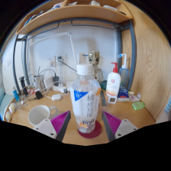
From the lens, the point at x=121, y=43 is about 40.0 centimeters away.
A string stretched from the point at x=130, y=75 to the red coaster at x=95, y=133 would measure 38.3 centimeters.
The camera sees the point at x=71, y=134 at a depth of 17.6 centimeters.
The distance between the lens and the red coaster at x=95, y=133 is 18.1 centimeters.
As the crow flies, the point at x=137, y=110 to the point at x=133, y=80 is 21.3 centimeters.
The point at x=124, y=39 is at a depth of 36.6 centimeters.
